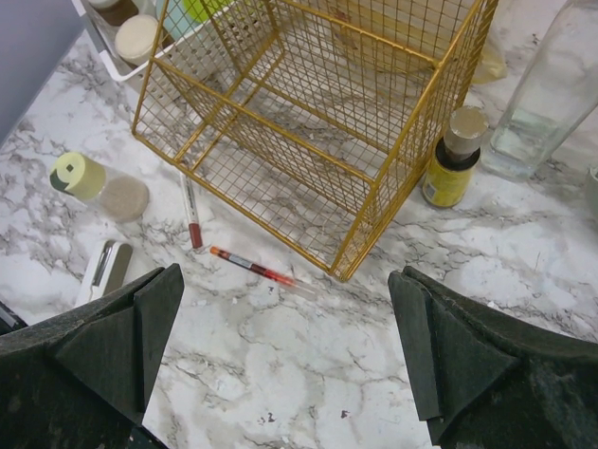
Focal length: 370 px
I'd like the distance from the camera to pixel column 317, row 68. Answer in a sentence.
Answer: In camera coordinates, pixel column 317, row 68 has a depth of 0.496 m.
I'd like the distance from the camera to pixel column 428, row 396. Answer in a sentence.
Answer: In camera coordinates, pixel column 428, row 396 has a depth of 0.109 m.
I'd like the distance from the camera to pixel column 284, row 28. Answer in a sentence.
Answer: In camera coordinates, pixel column 284, row 28 has a depth of 0.481 m.
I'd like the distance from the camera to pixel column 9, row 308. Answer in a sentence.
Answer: In camera coordinates, pixel column 9, row 308 has a depth of 0.511 m.
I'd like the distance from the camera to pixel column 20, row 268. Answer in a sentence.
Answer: In camera coordinates, pixel column 20, row 268 has a depth of 0.526 m.
